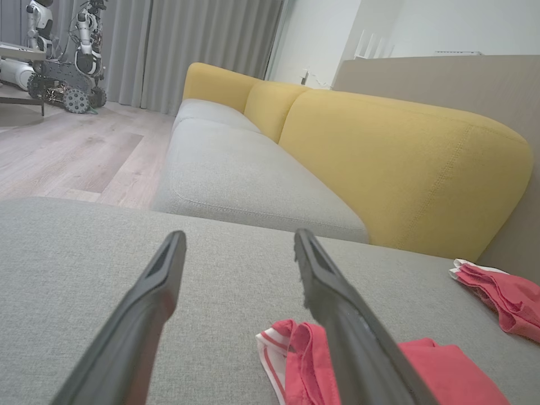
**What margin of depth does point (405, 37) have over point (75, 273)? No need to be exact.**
roughly 147 cm

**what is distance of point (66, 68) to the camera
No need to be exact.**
roughly 224 cm

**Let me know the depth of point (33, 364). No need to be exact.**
roughly 17 cm

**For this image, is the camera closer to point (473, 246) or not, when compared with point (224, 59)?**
yes

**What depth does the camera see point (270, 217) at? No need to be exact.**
roughly 65 cm

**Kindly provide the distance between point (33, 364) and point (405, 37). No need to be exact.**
roughly 212 cm

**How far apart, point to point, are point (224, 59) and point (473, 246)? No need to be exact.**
roughly 333 cm

